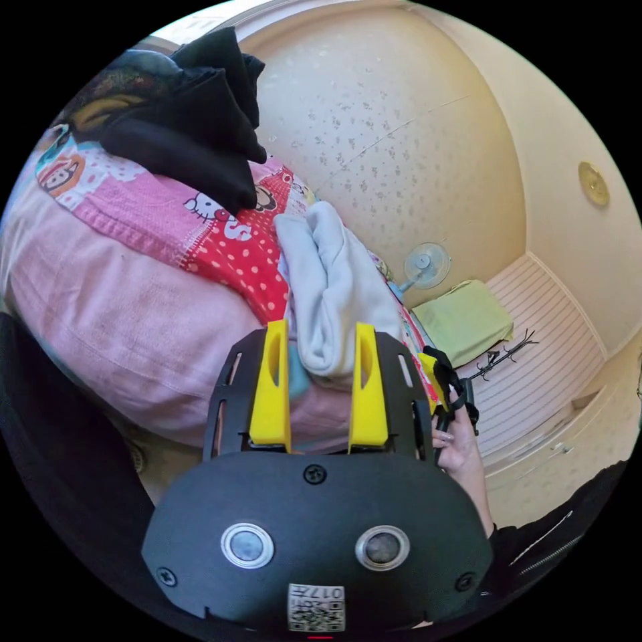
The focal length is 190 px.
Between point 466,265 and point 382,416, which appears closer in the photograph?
point 382,416

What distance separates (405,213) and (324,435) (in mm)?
1916

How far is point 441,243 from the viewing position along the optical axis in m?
1.73

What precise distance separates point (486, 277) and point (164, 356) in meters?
3.39

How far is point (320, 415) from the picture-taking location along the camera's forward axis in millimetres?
197

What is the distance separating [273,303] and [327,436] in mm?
185

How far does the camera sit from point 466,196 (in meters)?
1.30

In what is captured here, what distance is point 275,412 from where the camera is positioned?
0.228ft

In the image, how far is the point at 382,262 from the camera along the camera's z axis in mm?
1678

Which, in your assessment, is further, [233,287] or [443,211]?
[443,211]

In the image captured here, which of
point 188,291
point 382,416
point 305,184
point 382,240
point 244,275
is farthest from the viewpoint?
point 382,240

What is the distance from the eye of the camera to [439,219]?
5.008 ft

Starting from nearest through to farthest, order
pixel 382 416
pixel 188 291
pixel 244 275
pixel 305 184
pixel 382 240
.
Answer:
1. pixel 382 416
2. pixel 188 291
3. pixel 244 275
4. pixel 305 184
5. pixel 382 240

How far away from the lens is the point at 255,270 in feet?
0.58

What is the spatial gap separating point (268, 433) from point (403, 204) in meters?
1.95

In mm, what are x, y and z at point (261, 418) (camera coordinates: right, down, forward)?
(-24, 36, 67)

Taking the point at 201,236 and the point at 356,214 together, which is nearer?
the point at 201,236

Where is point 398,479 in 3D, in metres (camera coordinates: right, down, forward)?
(0.023, 0.046, 0.043)

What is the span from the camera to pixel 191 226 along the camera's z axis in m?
0.14

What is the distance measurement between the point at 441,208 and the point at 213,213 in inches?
82.34

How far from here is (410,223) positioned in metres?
1.57

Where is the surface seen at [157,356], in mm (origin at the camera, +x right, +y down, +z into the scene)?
(-113, 20, 98)

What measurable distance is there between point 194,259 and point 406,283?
186.8cm
